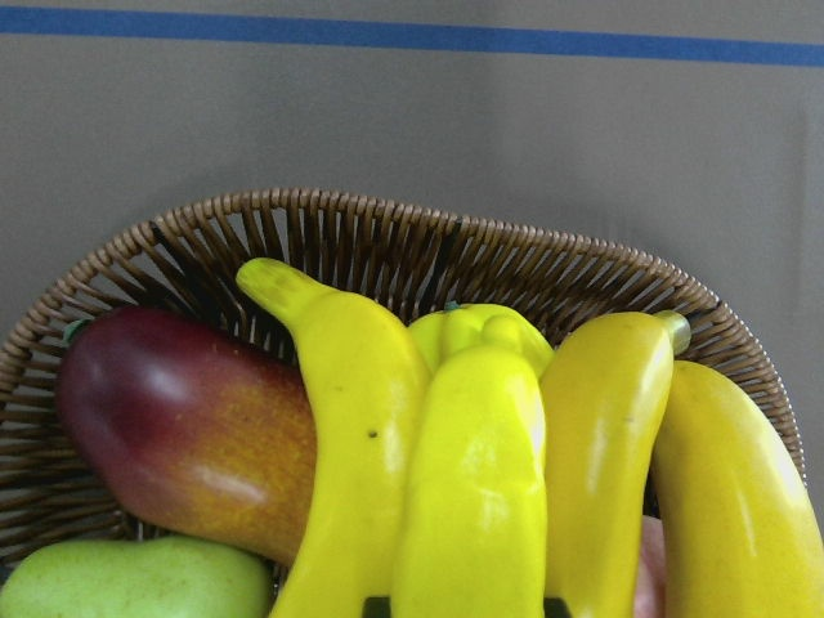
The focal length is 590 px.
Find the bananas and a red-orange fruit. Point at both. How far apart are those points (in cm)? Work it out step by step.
Bananas: pixel (477, 477), depth ≈ 13.3 cm
Red-orange fruit: pixel (180, 425), depth ≈ 17.5 cm
Difference in the image plane ≈ 8.3 cm
Depth difference = 17.5 − 13.3 = 4.2 cm
Distance = √(difference in the image plane² + depth difference²) = √(8.3² + 4.2²) = 9.3 cm
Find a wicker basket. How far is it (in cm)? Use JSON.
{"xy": [386, 246], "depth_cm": 21.8}
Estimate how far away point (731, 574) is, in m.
0.15
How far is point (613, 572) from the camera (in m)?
0.14
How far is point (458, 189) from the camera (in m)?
0.25
